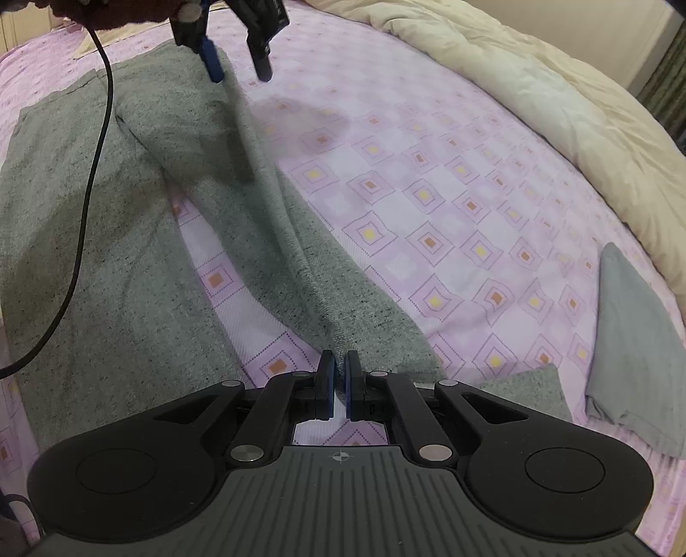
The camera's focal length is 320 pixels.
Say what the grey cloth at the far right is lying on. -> It is lying on the bed's patterned sheet.
If I drew a straight line from the spot near [107, 266] to the pink patterned bed near [450, 205], how long would it be (millimeters)? Return JSON. -> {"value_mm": 298}
Find the depth of the cream duvet near [535, 86]. Answer in millimeters. Return JSON. -> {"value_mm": 453}
Is it the pink patterned bed near [450, 205] or the point at [431, 539] that's farther from the camera? Return JSON. -> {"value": "pink patterned bed near [450, 205]"}
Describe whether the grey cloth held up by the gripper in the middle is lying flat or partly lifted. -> Partly lifted
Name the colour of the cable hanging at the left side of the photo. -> The cable is black.
